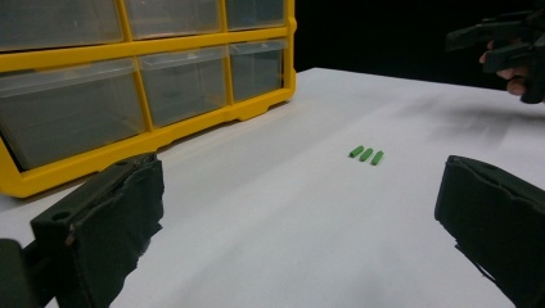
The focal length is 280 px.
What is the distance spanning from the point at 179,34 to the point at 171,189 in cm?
17.5

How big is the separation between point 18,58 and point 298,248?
253 millimetres

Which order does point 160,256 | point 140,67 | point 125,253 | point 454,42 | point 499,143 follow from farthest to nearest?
point 454,42 > point 499,143 > point 140,67 > point 160,256 > point 125,253

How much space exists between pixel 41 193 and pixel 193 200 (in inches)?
5.61

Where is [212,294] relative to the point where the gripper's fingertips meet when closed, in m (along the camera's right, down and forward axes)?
(-0.044, 0.074, 0.048)

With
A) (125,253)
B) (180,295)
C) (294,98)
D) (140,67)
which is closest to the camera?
(125,253)

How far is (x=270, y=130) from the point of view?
14.73 inches

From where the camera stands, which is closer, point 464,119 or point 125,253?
point 125,253

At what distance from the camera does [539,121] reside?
0.385 m

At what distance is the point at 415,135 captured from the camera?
353 mm

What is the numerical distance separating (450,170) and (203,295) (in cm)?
14.4

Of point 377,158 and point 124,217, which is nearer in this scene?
point 124,217

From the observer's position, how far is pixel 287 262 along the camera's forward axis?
7.16 inches

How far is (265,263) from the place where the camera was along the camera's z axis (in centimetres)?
18.1

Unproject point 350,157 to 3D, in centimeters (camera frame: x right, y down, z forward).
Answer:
(8.5, 0.3, 30.6)

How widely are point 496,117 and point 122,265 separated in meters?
0.498

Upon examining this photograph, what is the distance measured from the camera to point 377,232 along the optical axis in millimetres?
204

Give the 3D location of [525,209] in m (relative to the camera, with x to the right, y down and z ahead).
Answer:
(0.058, 0.013, 0.064)

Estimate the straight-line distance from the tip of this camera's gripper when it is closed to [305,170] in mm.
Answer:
171

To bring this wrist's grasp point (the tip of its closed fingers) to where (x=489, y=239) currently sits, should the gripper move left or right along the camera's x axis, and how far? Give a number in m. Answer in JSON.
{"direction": "right", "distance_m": 0.047}

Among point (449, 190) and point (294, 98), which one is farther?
point (294, 98)

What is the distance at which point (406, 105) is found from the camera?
0.453 m

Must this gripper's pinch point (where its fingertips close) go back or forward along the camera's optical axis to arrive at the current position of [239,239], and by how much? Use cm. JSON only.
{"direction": "forward", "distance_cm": 8.6}

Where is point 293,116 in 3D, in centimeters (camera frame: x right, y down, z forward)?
(3.2, -5.8, 42.3)

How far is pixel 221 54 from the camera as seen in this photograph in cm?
34.6

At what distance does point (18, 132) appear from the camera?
23.2 centimetres

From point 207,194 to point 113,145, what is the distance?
11.9 cm
